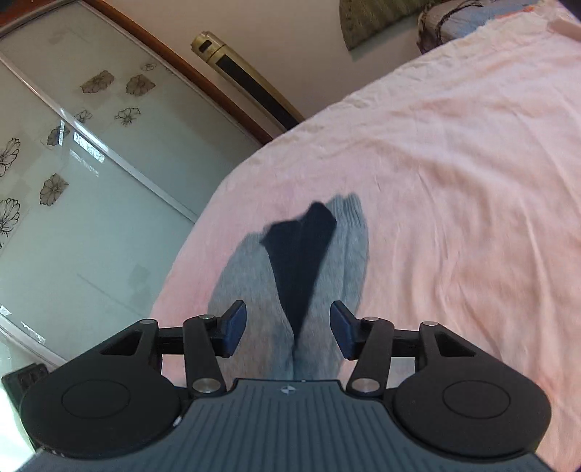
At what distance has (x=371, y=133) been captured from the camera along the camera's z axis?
1.164ft

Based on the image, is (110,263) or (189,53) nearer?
(110,263)

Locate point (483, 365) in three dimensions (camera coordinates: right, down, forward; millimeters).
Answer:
(54, 34, 55)

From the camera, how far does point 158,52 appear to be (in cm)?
111.1

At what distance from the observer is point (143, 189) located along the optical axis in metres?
0.922

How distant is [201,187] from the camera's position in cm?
115.3

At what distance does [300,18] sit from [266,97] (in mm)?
429

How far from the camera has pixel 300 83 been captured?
3.891 ft

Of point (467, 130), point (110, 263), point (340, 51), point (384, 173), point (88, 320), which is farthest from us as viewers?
point (340, 51)

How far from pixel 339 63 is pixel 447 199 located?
1.178m

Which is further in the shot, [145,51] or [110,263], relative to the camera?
[145,51]

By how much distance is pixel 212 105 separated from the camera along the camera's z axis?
134.4cm

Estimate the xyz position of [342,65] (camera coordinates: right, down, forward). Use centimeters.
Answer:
(26.2, -83.6, 105.5)

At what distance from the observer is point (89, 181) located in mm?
764

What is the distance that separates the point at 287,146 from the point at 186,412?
596 mm

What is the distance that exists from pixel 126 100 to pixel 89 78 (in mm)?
248

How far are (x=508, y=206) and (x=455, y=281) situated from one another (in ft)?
0.231

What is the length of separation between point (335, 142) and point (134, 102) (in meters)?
1.093

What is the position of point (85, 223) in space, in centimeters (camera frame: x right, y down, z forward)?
(-68.1, -6.8, 72.6)

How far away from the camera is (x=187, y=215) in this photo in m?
1.029

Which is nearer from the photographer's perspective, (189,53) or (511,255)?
(511,255)

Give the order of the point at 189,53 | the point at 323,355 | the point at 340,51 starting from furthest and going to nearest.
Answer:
the point at 189,53, the point at 340,51, the point at 323,355

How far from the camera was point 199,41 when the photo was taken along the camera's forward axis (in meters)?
0.919
